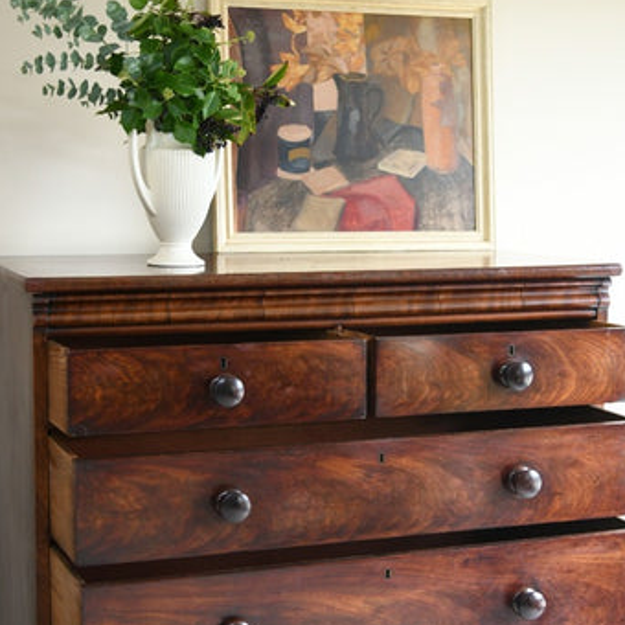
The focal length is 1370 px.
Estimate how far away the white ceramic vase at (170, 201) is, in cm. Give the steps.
Endpoints: (171, 135), (171, 272)
Real size ≈ 22.8 cm
Size in pixels = 272 - 135 = 137 px
Depth = focal length · real size / size in pixels = 1370 · 22.8 / 137 = 228.0 cm
